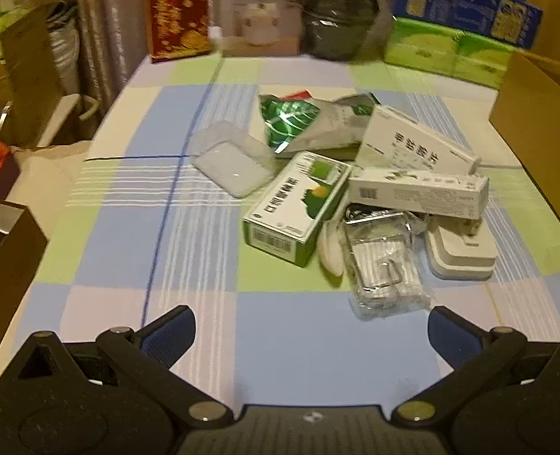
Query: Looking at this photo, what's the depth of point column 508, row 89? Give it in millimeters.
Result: Around 406 mm.
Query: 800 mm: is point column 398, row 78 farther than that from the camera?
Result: nope
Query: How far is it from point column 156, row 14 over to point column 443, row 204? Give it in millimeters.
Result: It's about 503 mm.
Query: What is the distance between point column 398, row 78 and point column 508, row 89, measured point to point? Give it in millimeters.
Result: approx 191 mm
